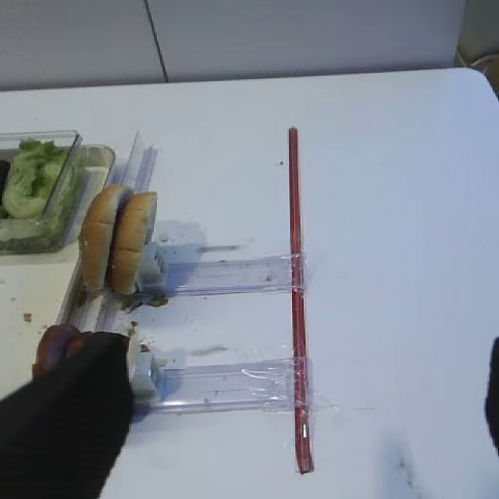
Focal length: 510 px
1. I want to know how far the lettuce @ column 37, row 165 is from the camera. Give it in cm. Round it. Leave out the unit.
52
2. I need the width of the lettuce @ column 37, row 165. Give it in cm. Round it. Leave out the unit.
5
